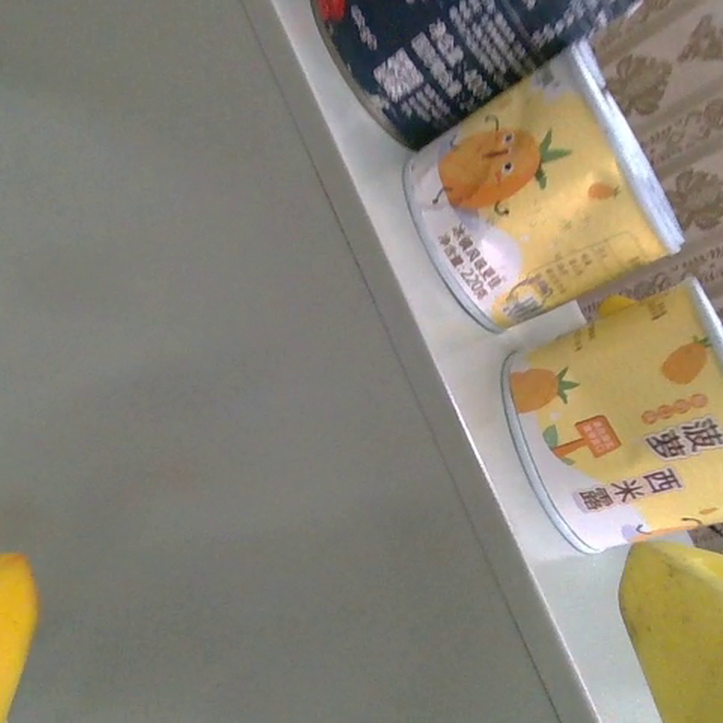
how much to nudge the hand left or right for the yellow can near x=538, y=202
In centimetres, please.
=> Laterally, the yellow can near x=538, y=202 lies away from the gripper tips by 6.3 centimetres right.
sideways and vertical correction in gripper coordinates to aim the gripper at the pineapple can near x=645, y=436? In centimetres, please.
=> The in-plane displacement from the gripper axis to the pineapple can near x=645, y=436 amounts to 9.5 centimetres right and 2.3 centimetres down.
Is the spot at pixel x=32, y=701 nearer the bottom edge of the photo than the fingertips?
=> Yes.
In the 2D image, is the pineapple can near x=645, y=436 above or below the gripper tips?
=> The pineapple can near x=645, y=436 appears above the gripper tips in the 2D image.
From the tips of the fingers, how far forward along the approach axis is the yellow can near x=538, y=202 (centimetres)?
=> Ignoring sideways offset, the yellow can near x=538, y=202 is ahead of the fingertips along the approach axis by 10.7 centimetres.
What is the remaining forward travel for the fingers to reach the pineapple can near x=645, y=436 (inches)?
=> Ignoring sideways offset, the pineapple can near x=645, y=436 is ahead of the fingertips along the approach axis by 3.0 inches.
